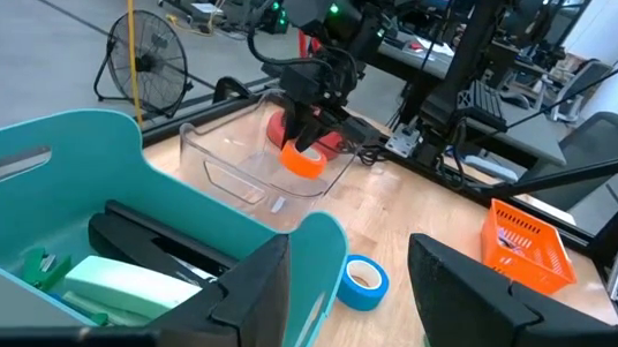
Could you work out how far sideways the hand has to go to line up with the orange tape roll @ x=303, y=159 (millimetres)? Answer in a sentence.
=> My estimate is 24 millimetres left.
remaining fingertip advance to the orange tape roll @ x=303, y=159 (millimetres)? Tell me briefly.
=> 382 millimetres from the fingertips.
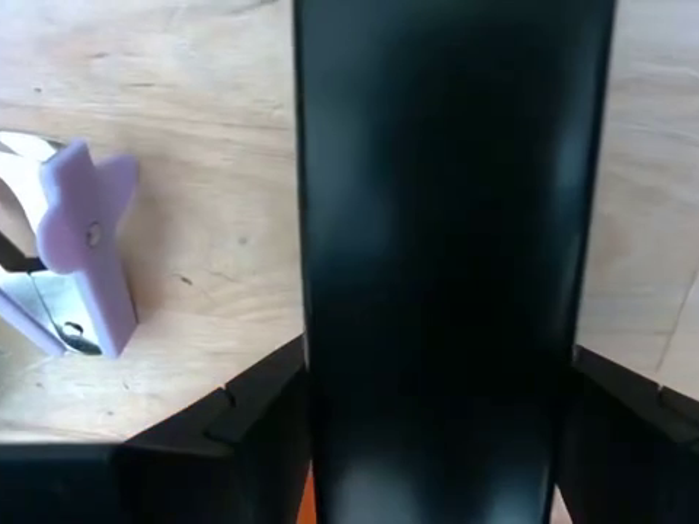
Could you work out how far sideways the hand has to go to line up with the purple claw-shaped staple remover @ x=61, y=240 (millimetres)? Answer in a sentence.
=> My estimate is 69 millimetres left.
